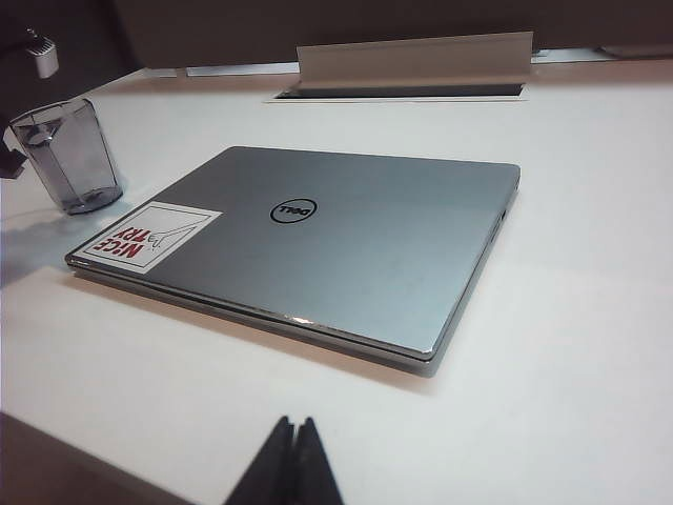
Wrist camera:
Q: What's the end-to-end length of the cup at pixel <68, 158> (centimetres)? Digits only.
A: 11.3
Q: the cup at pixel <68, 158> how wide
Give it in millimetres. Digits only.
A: 76
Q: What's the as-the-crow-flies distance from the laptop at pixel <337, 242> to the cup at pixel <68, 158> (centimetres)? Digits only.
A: 32.1
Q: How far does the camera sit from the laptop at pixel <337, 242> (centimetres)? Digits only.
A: 35.4
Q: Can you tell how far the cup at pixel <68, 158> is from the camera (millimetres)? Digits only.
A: 492
